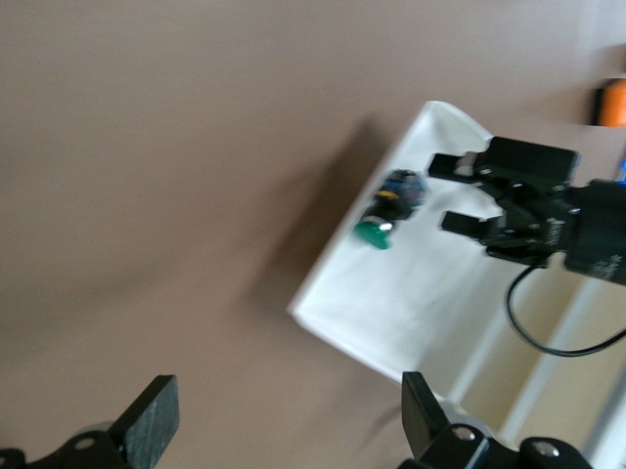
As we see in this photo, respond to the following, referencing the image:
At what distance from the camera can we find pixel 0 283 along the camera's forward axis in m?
0.274

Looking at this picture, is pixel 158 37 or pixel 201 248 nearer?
pixel 158 37

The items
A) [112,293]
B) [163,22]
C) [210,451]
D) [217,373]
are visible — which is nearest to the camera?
[163,22]

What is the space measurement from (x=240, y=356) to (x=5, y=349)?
214 mm

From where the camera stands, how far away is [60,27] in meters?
0.249

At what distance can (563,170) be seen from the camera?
30.0cm

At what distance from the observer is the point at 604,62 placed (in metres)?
0.745

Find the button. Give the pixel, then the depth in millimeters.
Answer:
(390, 207), 367 millimeters

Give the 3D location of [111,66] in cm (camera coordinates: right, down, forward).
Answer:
(-14.8, -12.4, 27.2)

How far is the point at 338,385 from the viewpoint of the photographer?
564 mm

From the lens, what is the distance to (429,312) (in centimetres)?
49.8

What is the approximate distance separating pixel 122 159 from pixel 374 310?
0.993ft

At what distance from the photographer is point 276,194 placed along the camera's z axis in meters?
0.391

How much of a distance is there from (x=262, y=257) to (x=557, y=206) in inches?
10.95

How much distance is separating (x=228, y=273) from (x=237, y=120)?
15.0 cm

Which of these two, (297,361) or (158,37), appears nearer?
(158,37)

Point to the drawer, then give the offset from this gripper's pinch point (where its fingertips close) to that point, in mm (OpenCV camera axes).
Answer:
(410, 303), offset (128, 19, 311)

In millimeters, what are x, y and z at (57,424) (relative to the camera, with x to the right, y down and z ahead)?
(-229, 164, 332)

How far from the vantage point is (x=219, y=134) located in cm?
33.5
